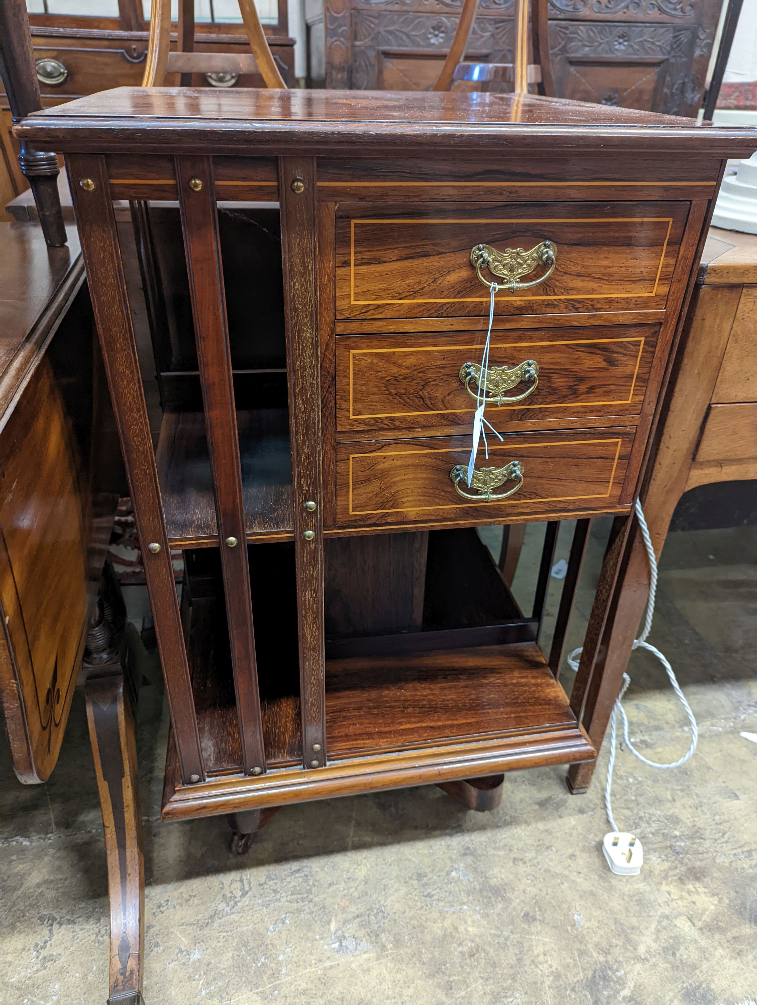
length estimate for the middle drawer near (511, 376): 281 mm.
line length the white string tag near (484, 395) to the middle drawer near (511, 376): 29 mm.
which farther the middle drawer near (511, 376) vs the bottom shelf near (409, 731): The bottom shelf.
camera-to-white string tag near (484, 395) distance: 828 mm.
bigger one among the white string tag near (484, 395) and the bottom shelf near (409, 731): The bottom shelf.
